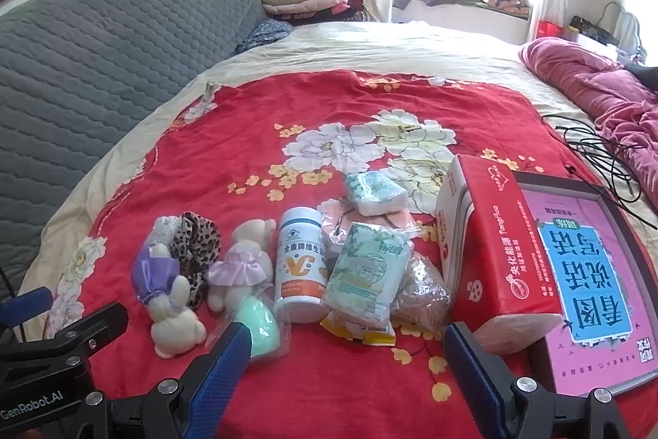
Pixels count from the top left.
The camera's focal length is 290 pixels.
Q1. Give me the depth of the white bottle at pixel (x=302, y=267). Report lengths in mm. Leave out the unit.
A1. 247

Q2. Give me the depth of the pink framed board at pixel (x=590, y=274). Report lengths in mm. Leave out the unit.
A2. 264

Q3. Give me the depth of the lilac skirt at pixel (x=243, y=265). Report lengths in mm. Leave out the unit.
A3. 253

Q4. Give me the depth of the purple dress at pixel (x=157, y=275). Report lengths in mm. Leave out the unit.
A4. 211

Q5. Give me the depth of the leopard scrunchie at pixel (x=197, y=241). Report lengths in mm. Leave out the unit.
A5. 247

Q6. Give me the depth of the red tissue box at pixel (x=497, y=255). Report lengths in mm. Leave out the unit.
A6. 195

